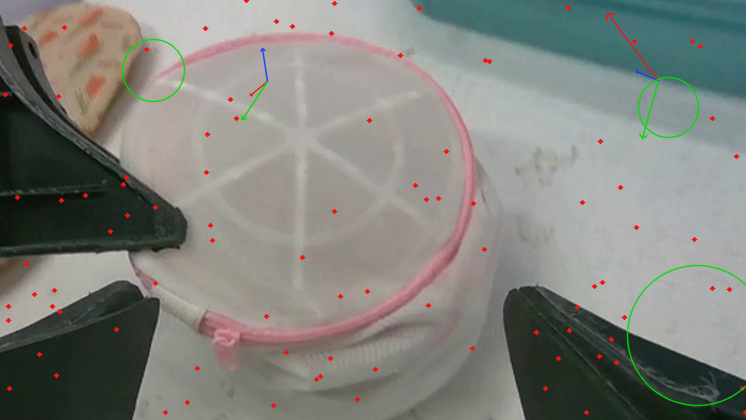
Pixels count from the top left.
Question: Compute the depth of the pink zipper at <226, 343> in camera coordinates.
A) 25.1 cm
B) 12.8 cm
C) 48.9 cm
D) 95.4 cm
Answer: A

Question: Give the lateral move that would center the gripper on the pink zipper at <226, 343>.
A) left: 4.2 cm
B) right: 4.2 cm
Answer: A

